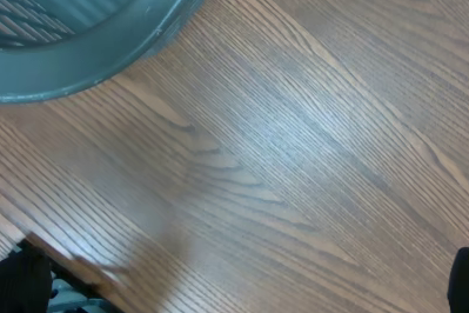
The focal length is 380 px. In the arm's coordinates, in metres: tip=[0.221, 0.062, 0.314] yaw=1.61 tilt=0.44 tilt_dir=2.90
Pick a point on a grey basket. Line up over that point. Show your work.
Grey basket: at (92, 5)
Going straight down, the gripper lands at: (203, 154)
Error right in the image ~ -0.117 m
Error up in the image ~ 0.156 m
Image right, in the arm's axes = (cos(yaw), sin(yaw)) = (cos(1.61), sin(1.61)) = (-0.039, 0.999)
Image up, in the arm's axes = (-sin(yaw), cos(yaw)) = (-0.999, -0.039)
Move = error right * image right + error up * image up = -0.117 * (-0.039, 0.999) + 0.156 * (-0.999, -0.039) = (-0.151, -0.123) m
Goal = tip + move = (0.221, 0.062) + (-0.151, -0.123) = (0.070, -0.061) m
Distance to move = sqrt((-0.151)**2 + (-0.123)**2) = 0.195 m
Already lined up (within 0.02 m)? 0.195 >= 0.02, so no
